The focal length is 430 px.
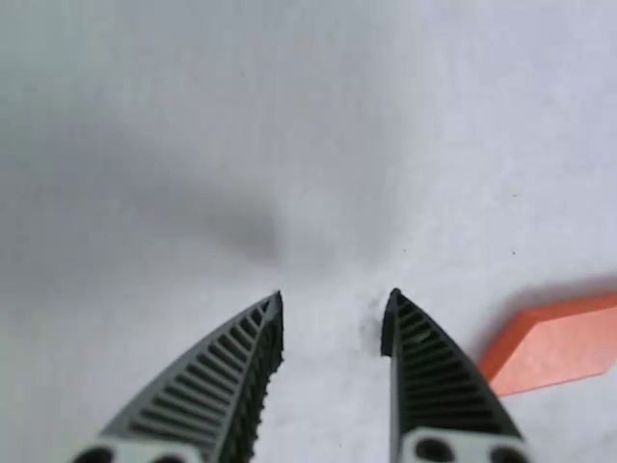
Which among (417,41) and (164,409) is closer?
(164,409)

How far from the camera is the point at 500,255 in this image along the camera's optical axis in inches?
5.77

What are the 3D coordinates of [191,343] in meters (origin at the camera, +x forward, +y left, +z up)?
(0.139, 0.037, -0.035)

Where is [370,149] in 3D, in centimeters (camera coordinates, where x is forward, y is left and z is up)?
(13.6, -1.9, 2.6)

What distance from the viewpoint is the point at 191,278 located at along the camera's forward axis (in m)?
0.14

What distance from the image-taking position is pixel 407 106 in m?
0.14

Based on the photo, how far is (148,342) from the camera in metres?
0.14

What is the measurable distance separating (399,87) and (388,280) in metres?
0.06

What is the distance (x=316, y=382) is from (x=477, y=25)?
12.4 cm

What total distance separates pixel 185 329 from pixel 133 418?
5.7 centimetres

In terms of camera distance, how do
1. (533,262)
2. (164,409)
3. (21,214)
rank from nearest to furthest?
(164,409) < (21,214) < (533,262)

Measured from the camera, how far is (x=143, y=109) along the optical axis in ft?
0.42

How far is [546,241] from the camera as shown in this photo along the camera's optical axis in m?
0.15

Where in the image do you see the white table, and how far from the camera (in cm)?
[290,116], 13.2 cm

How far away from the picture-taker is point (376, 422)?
0.15 meters

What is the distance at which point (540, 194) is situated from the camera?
0.14m

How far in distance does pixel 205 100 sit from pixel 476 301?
0.11 metres

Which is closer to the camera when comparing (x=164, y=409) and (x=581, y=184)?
(x=164, y=409)
